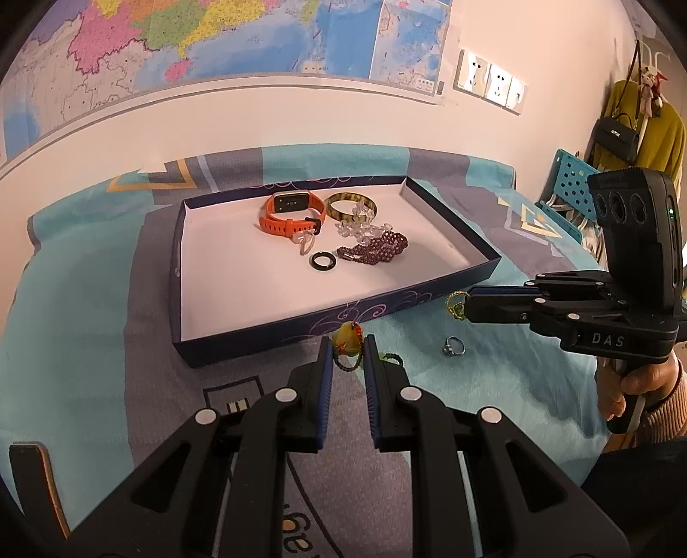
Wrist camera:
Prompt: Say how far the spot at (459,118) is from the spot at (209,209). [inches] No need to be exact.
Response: They're about 19 inches apart.

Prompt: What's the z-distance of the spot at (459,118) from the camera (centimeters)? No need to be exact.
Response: I'd say 43 centimeters.

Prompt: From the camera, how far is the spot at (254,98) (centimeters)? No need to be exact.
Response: It's roughly 29 centimeters from the lens.

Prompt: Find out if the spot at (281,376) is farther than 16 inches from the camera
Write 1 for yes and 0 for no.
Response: 0

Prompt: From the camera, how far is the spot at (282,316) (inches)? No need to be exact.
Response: Somewhere near 8 inches.

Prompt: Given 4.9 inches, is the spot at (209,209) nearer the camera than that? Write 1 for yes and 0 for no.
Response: 0

